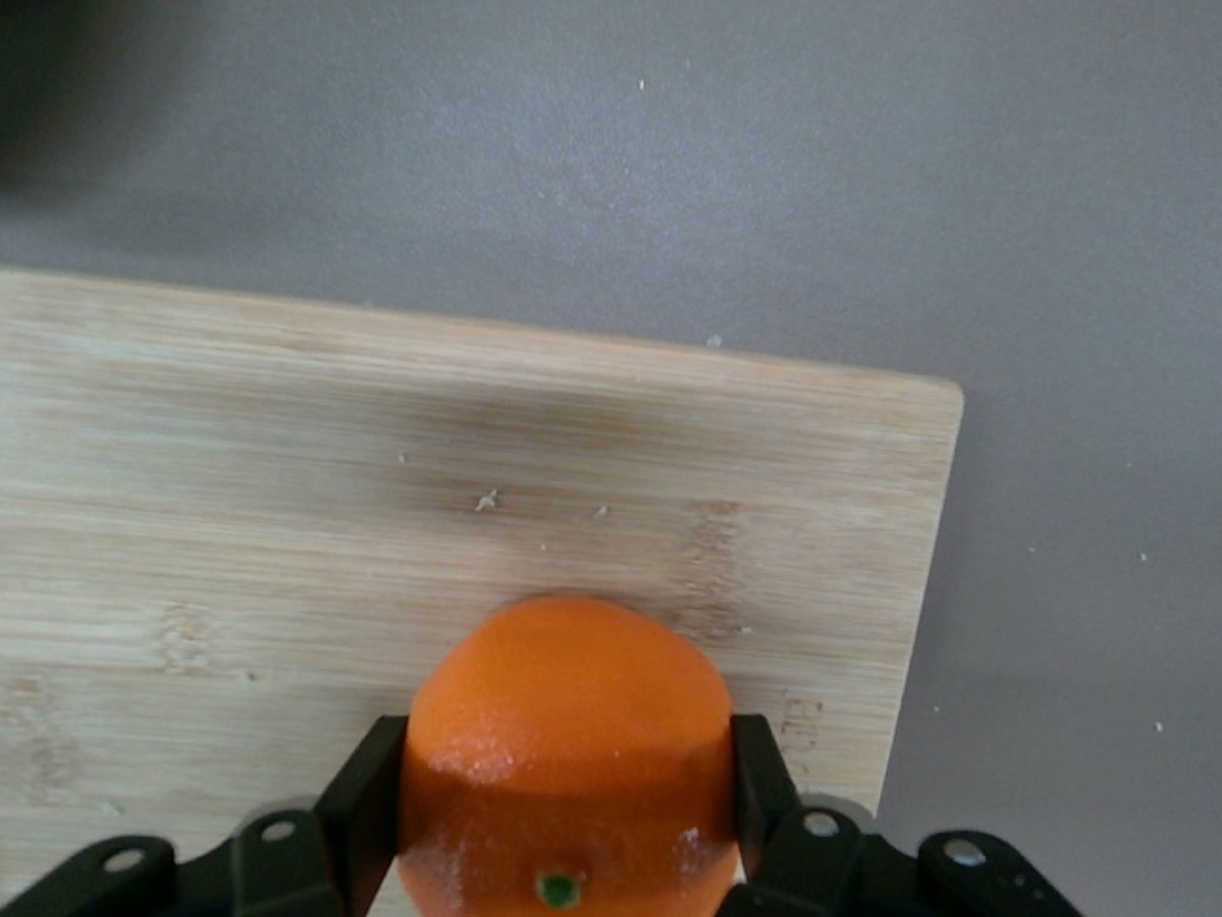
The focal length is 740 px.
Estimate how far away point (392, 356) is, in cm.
16.5
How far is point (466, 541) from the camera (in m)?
0.17
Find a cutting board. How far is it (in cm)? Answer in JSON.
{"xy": [270, 501], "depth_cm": 16.9}
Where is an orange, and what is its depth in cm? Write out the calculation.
Location: (569, 755)
Endpoints: (405, 756), (732, 756)
Span in pixels = 732 - 405 = 327 px
Actual span ≈ 6.2 cm
Distance = focal length · actual span / span in pixels = 740 · 6.2 / 327 = 14.0 cm
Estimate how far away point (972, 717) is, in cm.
21.0
